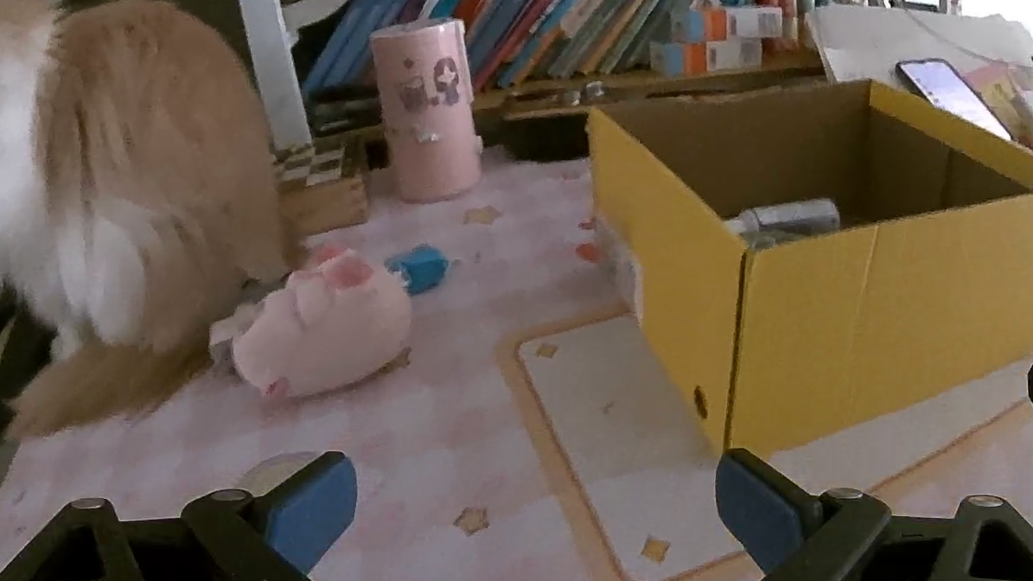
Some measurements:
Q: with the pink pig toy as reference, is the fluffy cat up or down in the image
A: Up.
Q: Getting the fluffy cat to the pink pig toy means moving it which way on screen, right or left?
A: Right.
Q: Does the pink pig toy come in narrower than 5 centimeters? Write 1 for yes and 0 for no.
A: 0
